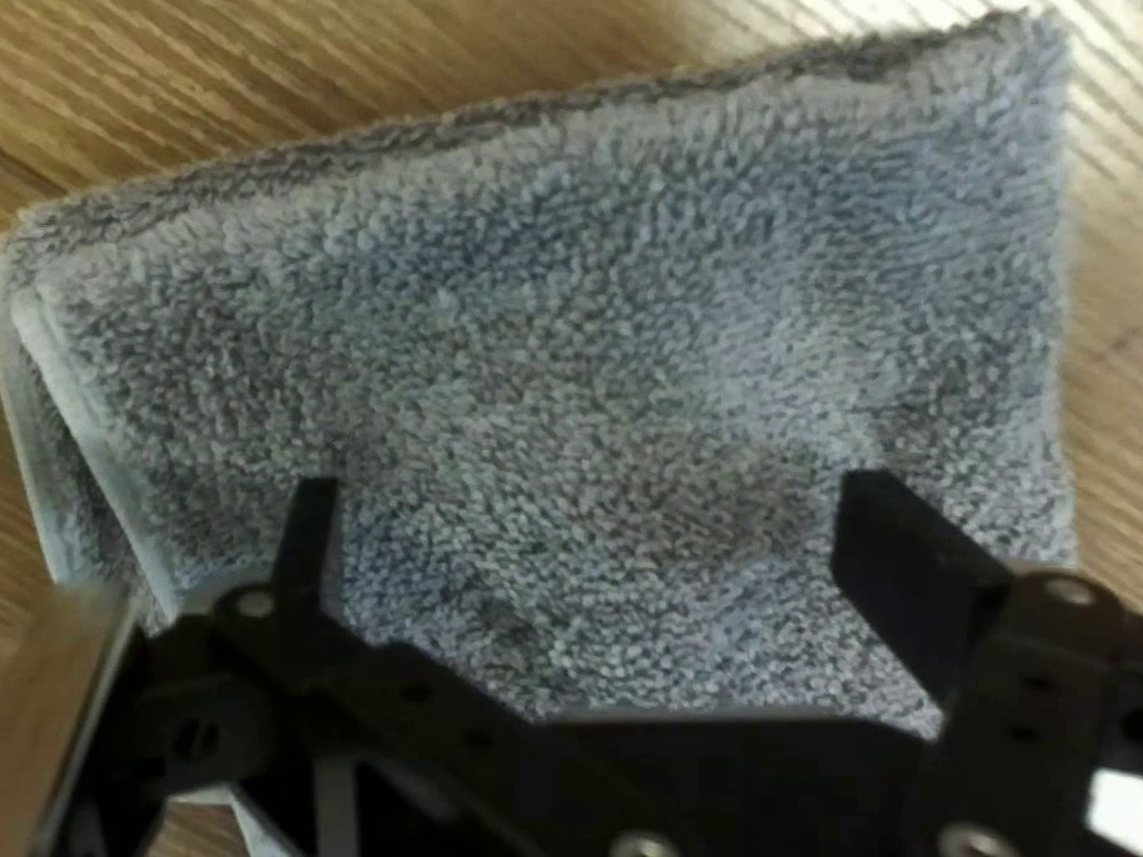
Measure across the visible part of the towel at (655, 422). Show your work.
Real size ≈ 20.4 cm
Edges: (36, 522), (1056, 358)
Size in pixels = sqrt((1056 - 36)^2 + (522 - 358)^2) = 1033 px
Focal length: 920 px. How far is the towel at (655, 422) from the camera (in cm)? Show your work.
Distance from the camera = focal length * real size / size in pixels = 920 * 20.4 / 1033 = 18.2 cm
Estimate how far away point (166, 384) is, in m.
0.172
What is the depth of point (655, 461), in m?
0.181
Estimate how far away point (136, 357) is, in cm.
16.9
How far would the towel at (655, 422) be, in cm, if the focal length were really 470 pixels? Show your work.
Distance from the camera = focal length * real size / size in pixels = 470 * 20.4 / 1033 = 9.3 cm
